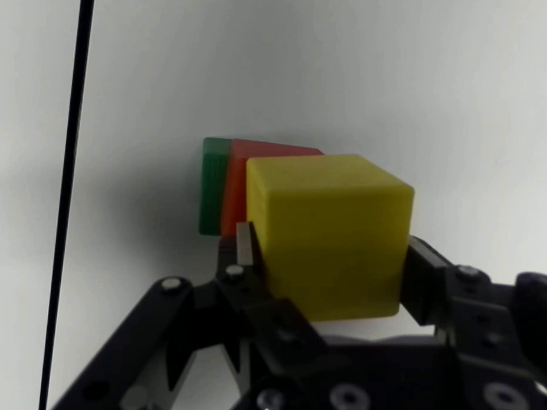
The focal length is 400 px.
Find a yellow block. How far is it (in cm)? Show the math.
Location: (329, 205)
Edge pixels: (258, 240), (407, 235)
Span in the image = √((407 − 258)² + (240 − 235)²) = 149 px
Actual span ≈ 5.2 cm
Depth = focal length × actual span / span in the image = 400 × 5.2 / 149 = 14.0 cm
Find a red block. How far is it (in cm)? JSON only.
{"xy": [237, 163], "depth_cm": 20.6}
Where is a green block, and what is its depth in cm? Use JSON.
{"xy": [216, 146], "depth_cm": 24.0}
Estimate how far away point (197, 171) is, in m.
0.276
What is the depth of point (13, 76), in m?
0.251
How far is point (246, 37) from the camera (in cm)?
24.9
